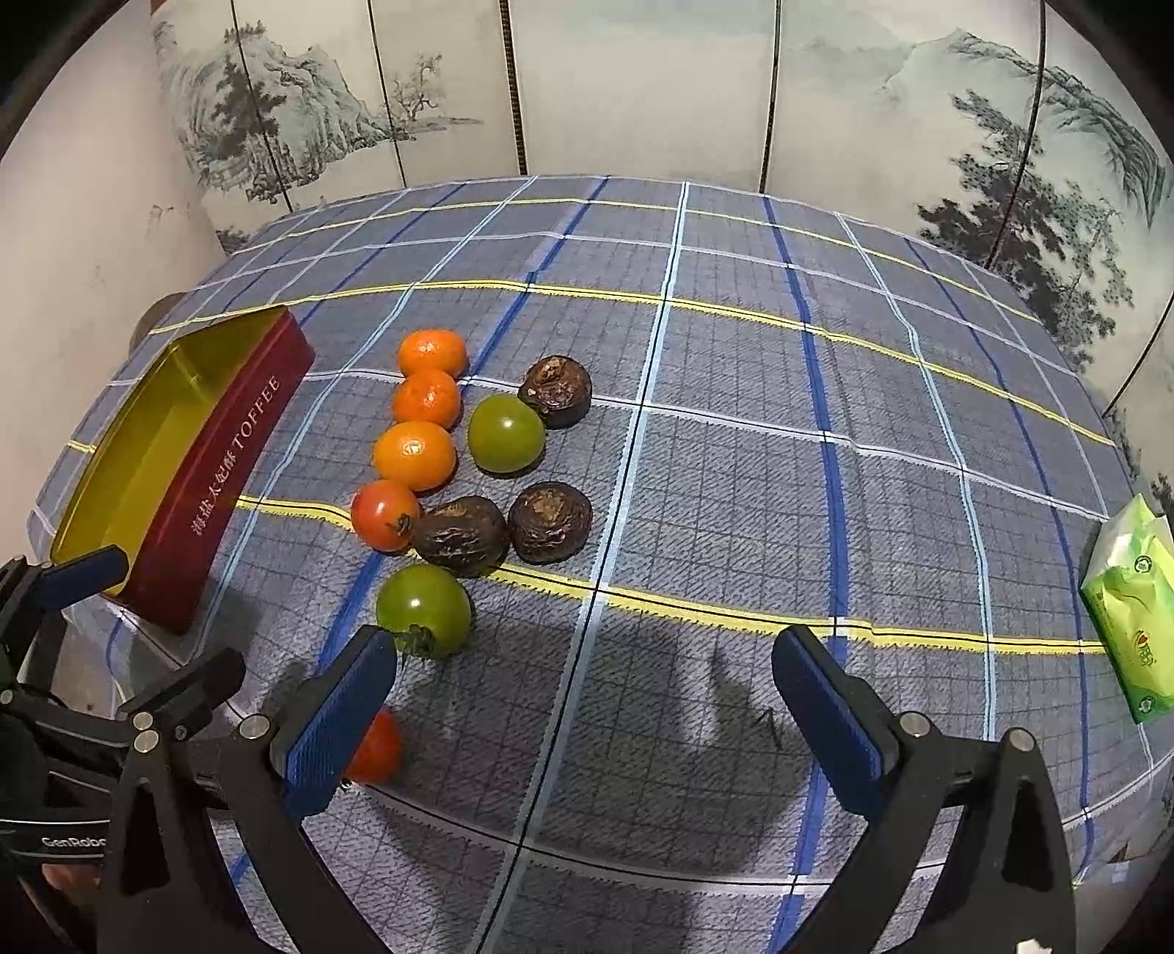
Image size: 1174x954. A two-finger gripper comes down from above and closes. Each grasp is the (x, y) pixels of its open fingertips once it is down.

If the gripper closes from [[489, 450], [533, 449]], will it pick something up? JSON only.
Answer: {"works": false, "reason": "too_narrow"}

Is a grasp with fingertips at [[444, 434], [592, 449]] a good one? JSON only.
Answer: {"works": true}

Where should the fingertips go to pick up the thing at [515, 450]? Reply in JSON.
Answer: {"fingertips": [[453, 451], [572, 448]]}

